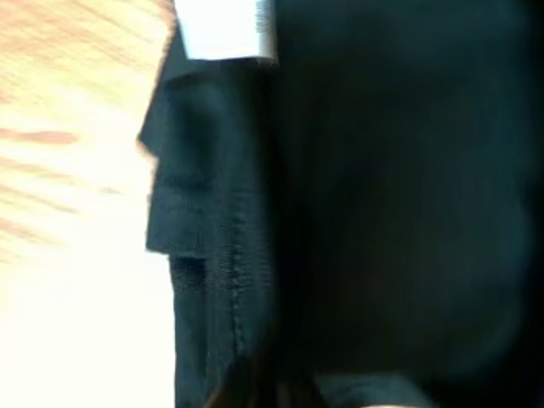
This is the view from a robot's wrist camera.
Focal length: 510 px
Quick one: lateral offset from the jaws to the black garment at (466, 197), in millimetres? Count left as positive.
-81
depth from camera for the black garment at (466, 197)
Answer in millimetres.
206
